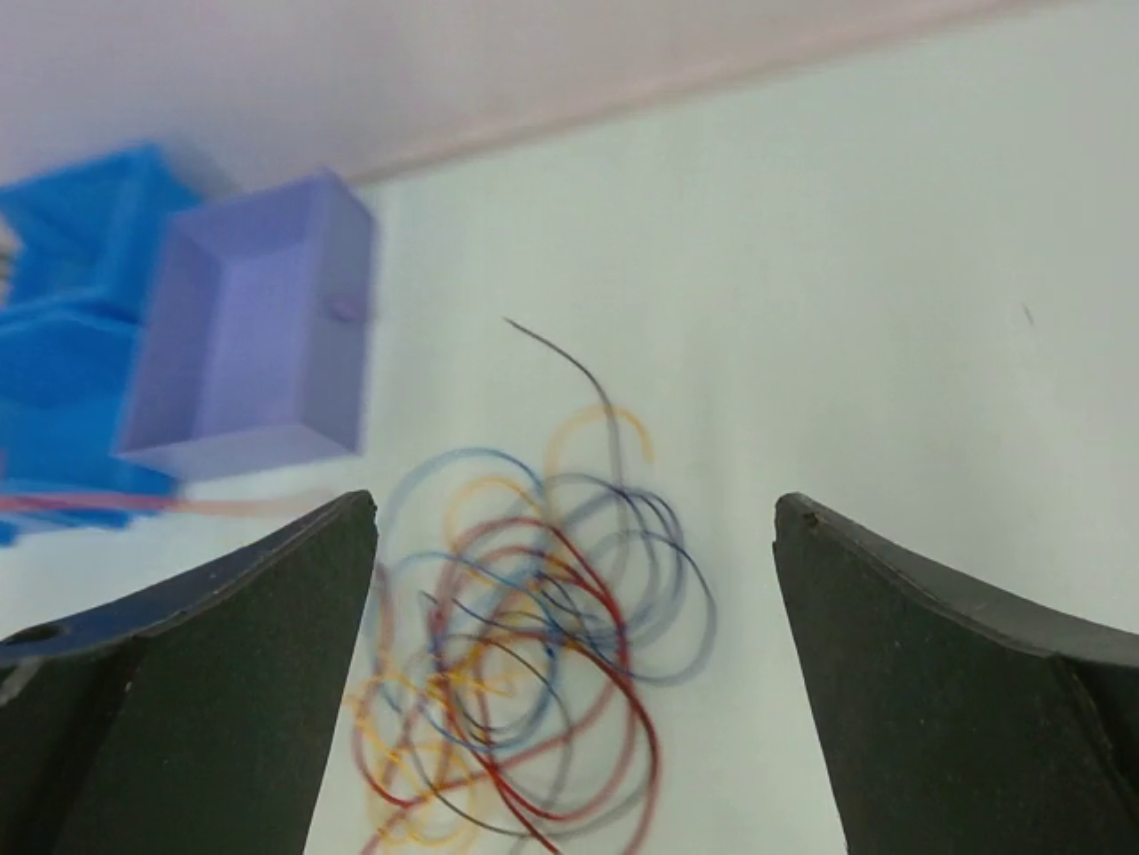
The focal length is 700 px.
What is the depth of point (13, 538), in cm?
61.3
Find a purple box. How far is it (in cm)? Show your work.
Position in the image: (251, 366)
Edge pixels: (238, 473), (260, 192)
Apparent span = sqrt((260 - 238)**2 + (473 - 192)**2) = 282 px
Actual span ~ 23.6 cm
Distance from the camera = focal length * actual span / apparent span = 700 * 23.6 / 282 = 58.6 cm
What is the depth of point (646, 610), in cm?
41.8
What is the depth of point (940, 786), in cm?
8.2
